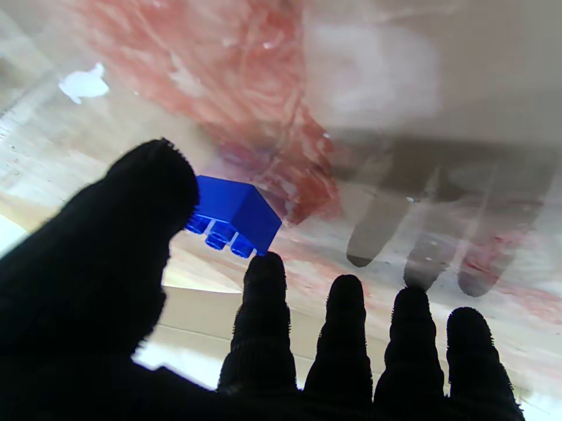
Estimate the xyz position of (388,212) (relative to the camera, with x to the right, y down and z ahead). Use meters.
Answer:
(0.039, 0.001, 0.111)

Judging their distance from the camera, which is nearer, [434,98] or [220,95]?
[434,98]

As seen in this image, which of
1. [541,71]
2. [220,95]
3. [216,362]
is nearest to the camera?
[541,71]

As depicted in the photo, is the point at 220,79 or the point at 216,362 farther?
the point at 216,362

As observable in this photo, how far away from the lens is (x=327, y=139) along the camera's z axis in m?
0.092

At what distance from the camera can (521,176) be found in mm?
71

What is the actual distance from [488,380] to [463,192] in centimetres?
7.0

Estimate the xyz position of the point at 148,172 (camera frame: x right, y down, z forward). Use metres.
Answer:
(-0.028, -0.008, 0.073)

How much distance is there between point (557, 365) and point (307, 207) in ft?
0.642

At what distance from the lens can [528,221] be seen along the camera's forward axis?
0.083 metres

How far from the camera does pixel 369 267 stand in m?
0.168

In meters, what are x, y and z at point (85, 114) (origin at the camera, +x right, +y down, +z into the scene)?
(-0.086, -0.043, 0.155)

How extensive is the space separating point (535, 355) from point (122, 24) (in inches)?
10.24

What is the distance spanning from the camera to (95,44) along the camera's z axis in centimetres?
10.6

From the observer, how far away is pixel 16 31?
0.400ft

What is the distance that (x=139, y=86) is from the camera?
0.114 metres

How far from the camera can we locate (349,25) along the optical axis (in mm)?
61

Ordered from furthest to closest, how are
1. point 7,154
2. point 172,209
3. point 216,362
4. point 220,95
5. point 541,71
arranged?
point 216,362 > point 7,154 > point 220,95 > point 172,209 > point 541,71

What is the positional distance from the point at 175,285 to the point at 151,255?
48.9 centimetres

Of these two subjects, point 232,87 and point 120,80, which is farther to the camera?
point 120,80

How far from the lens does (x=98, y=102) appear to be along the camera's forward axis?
0.139m

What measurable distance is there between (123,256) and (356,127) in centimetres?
6.1

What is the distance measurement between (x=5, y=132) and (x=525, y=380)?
44.0 centimetres
